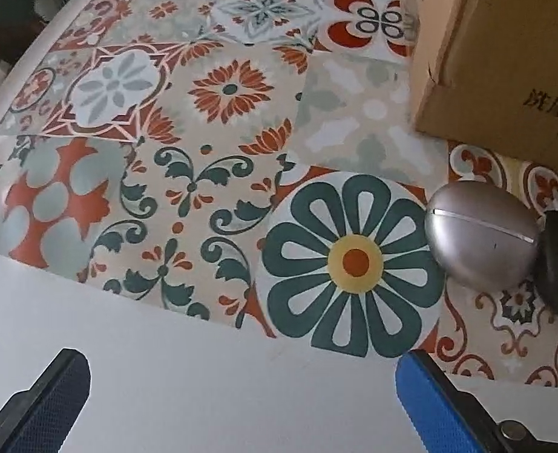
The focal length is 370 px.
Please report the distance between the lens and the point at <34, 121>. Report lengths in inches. Maybe 9.1 in.
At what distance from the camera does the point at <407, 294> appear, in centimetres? Its depth is about 16.6 cm.
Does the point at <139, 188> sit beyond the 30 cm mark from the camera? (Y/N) N
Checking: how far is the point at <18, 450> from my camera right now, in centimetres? Close to 5.4 cm.
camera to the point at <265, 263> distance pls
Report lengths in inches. Its depth is about 6.9 in.
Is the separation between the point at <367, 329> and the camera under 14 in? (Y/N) Y
